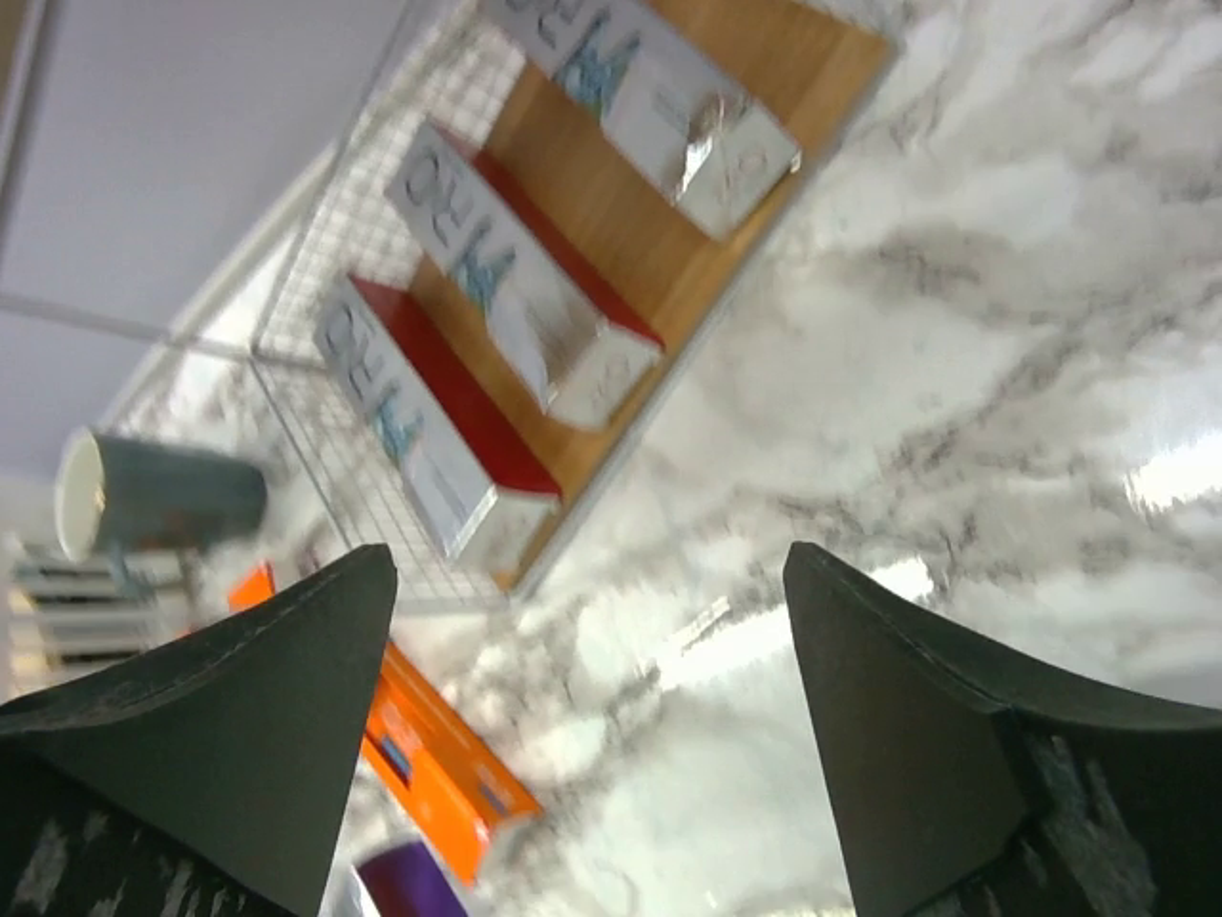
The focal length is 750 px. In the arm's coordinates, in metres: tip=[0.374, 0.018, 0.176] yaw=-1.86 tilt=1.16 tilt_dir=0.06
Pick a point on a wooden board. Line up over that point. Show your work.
Wooden board: pixel (804, 62)
Where the gripper would land: (876, 570)
Offset right in the image ≈ -0.007 m
Offset up in the image ≈ 0.198 m
Image right, in the arm's axes = (cos(yaw), sin(yaw)) = (cos(-1.86), sin(-1.86)) = (-0.285, -0.958)
Image up, in the arm's axes = (-sin(yaw), cos(yaw)) = (0.958, -0.285)
Move = offset right × image right + offset up × image up = -0.007 × (-0.285, -0.958) + 0.198 × (0.958, -0.285) = (0.192, -0.050) m
Goal = tip + move = (0.374, 0.018) + (0.192, -0.050) = (0.566, -0.032) m
Length of the move = √(0.192² + (-0.050)²) = 0.198 m
Lined up before moving (within 0.02 m)? 0.198 ≥ 0.02, so no
